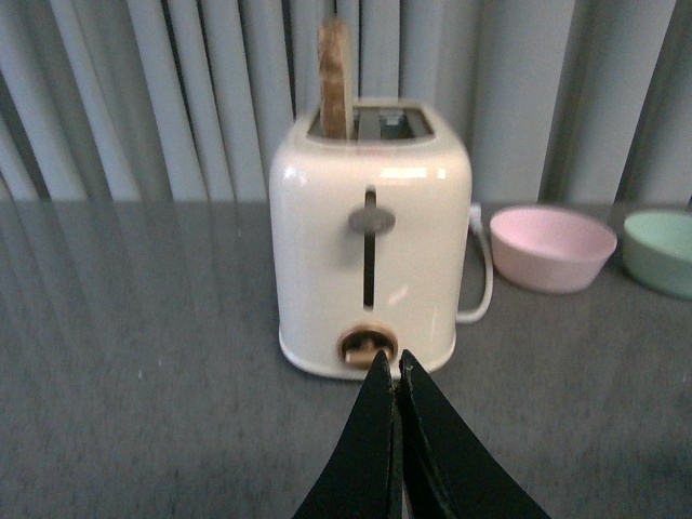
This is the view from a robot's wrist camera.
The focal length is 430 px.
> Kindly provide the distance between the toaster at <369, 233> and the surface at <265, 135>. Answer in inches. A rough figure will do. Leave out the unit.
17
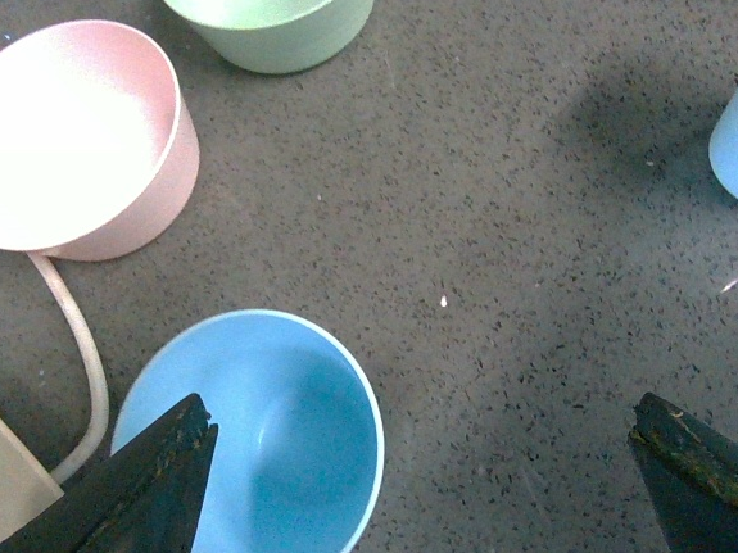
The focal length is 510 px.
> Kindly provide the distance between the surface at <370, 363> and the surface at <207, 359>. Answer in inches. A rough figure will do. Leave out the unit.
3
